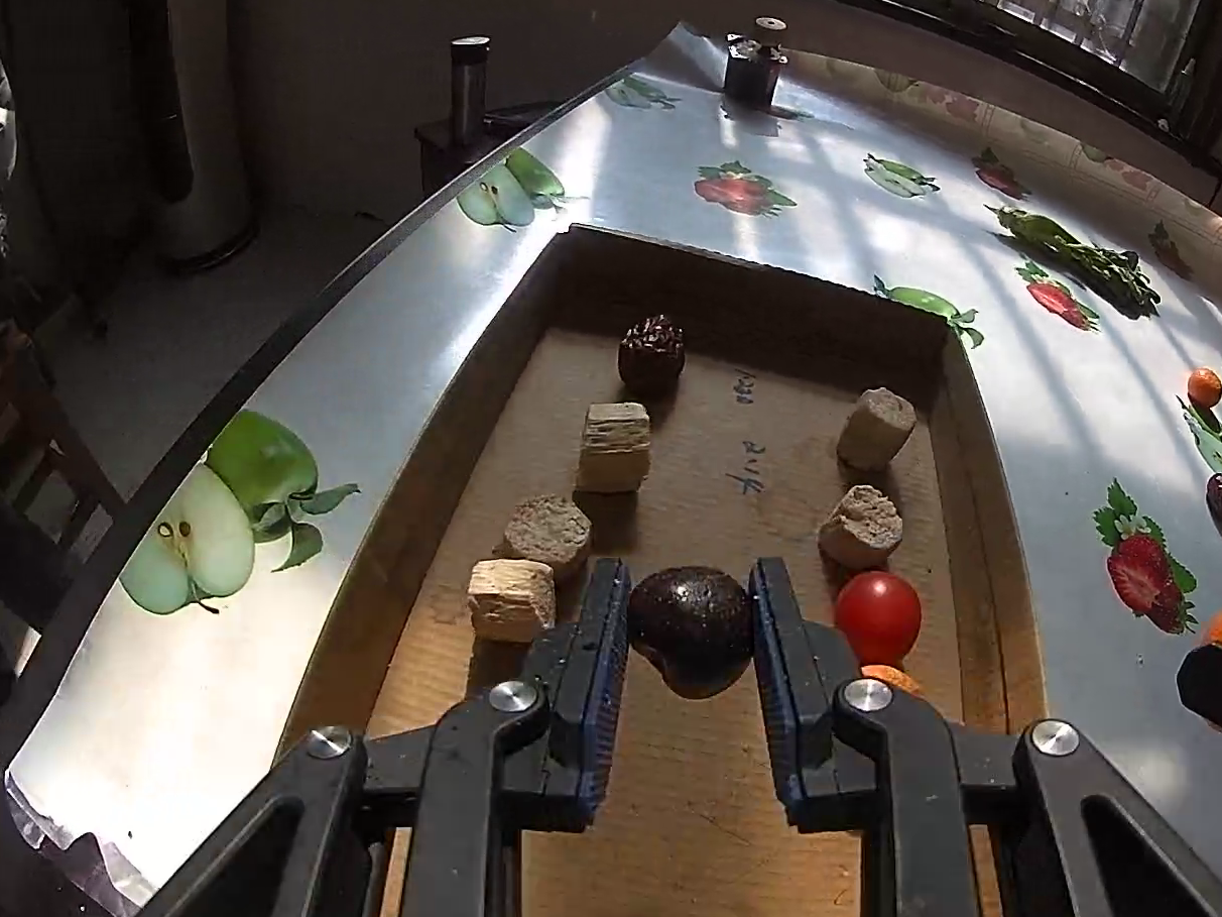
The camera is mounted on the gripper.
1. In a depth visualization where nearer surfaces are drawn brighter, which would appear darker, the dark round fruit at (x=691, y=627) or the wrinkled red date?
The wrinkled red date
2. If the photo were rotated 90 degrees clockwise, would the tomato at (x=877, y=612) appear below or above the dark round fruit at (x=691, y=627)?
Below
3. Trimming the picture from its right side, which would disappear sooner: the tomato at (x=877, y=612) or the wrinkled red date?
The tomato
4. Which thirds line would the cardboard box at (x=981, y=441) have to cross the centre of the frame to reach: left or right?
Left
